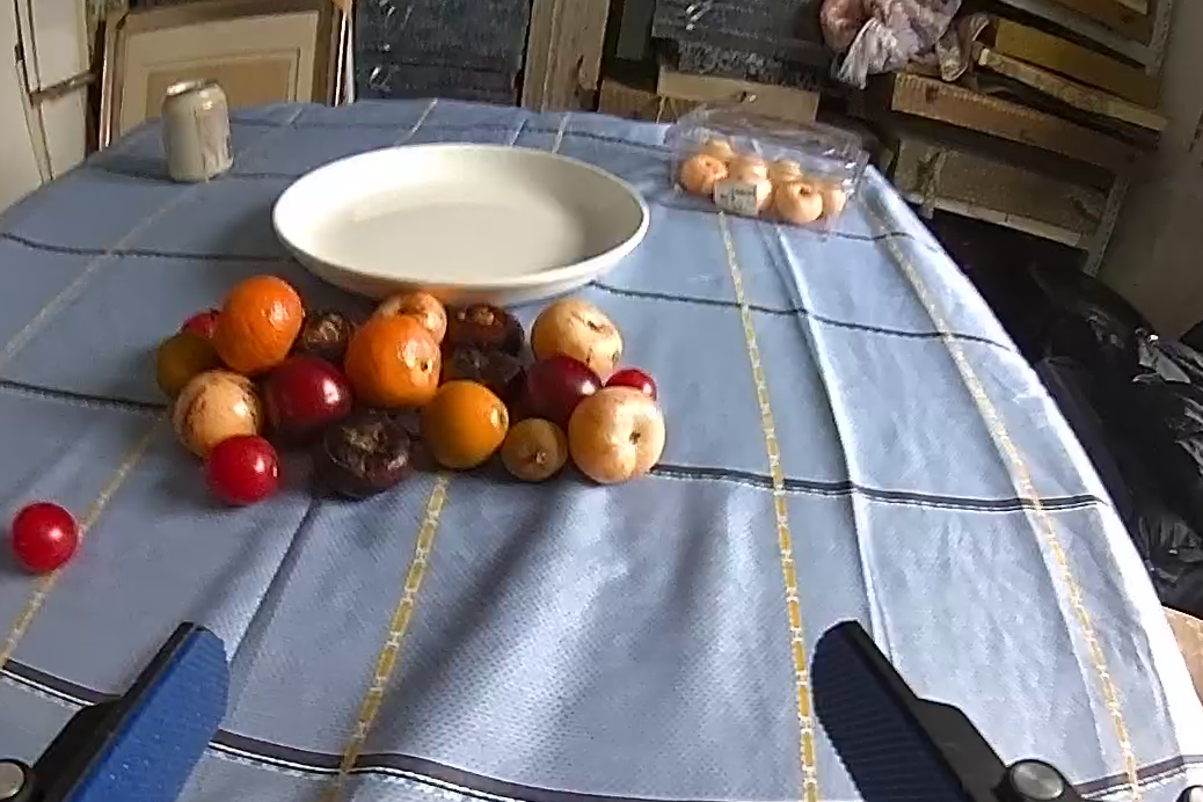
Input: What width must the gripper clear to close on the fruit seen at (615, 429) (cm)? Number only.
Output: 4.3
Input: i need the depth for the can
Measure in cm. Number only.
Output: 56.0
Input: What is the depth value of the white plate (cm)? Number only.
Output: 51.2
